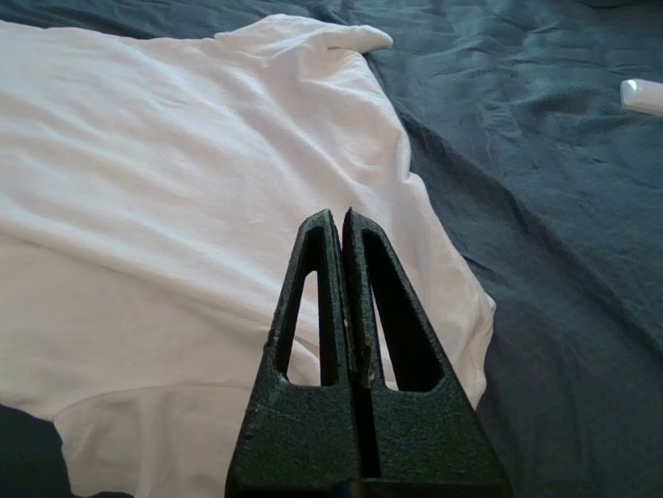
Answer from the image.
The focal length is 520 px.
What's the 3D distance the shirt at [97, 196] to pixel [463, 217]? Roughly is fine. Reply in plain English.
About 269 mm, straight-line.
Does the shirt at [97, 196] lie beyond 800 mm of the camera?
no
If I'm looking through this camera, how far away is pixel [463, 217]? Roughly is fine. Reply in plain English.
Depth: 395 mm.
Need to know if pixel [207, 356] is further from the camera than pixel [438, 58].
no
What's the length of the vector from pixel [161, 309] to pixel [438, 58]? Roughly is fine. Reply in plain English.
Roughly 463 mm.
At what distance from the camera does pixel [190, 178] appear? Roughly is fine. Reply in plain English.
Maybe 387 mm.
